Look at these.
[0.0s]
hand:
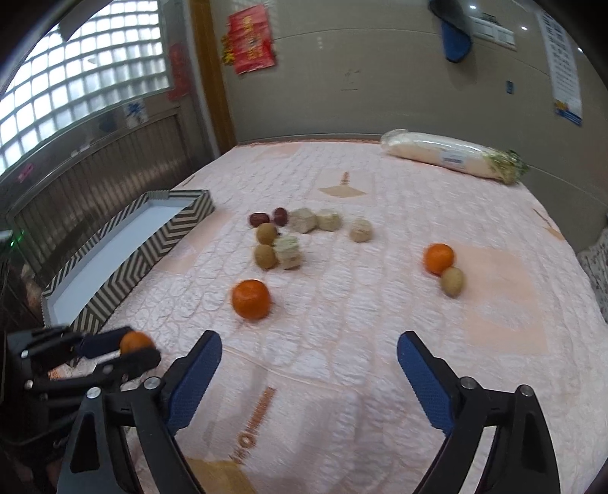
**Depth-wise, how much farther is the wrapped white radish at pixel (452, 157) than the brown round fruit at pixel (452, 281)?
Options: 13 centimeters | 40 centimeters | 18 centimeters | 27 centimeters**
18 centimeters

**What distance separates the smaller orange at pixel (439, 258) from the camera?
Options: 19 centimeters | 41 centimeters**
19 centimeters

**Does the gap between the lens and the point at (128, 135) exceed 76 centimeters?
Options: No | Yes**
No

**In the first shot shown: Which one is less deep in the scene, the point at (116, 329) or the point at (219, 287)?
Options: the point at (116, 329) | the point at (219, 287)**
the point at (116, 329)

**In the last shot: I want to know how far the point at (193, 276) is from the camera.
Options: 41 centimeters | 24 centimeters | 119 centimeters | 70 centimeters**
24 centimeters

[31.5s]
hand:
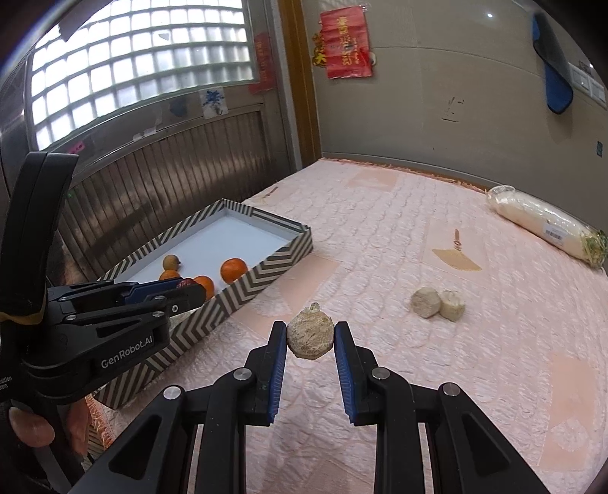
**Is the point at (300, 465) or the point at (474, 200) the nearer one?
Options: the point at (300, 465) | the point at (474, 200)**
the point at (300, 465)

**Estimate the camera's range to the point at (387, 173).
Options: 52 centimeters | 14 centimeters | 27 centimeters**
52 centimeters

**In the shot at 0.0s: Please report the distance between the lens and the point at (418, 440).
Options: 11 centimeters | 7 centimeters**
11 centimeters

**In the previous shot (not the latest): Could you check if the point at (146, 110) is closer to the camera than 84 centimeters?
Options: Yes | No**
Yes

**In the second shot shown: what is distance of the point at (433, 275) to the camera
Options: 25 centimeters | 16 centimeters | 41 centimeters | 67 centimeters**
25 centimeters

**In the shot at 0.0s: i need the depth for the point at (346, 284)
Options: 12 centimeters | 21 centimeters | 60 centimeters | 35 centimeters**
21 centimeters

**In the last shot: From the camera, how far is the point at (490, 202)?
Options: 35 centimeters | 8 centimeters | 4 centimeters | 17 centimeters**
35 centimeters

